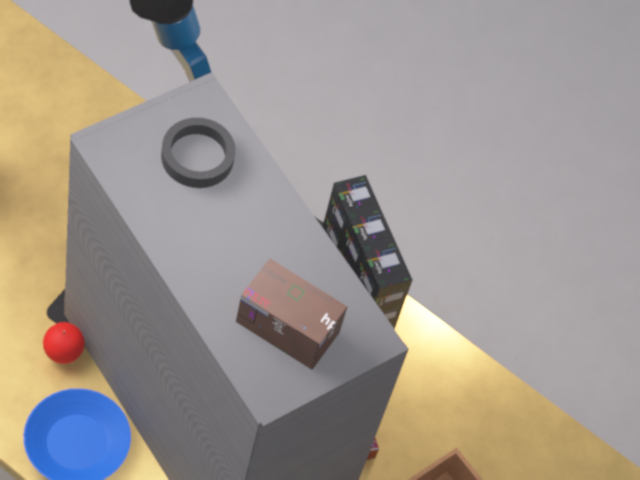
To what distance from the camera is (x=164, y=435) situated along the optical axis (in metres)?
2.746

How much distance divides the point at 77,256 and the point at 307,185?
136.4 centimetres

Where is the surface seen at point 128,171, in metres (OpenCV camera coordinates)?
(-0.260, -0.093, 2.508)

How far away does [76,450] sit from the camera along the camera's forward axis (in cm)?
283.4

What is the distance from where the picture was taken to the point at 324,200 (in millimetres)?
4043

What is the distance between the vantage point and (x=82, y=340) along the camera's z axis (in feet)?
9.466

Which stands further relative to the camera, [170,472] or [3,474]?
[3,474]

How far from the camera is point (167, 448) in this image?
2.762 meters

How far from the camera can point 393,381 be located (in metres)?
2.500

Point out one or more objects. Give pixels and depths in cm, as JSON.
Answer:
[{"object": "plate", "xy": [77, 435], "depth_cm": 284.7}]

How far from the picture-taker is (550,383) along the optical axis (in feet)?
12.751

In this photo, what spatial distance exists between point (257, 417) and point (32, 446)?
59.6cm

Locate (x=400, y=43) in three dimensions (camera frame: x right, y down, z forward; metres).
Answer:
(0.187, -0.457, 4.292)

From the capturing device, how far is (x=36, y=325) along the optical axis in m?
2.938

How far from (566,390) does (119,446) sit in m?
1.336

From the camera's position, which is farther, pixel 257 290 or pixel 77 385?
pixel 77 385

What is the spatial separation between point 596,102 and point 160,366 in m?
1.947

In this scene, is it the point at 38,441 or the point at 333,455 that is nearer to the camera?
the point at 333,455
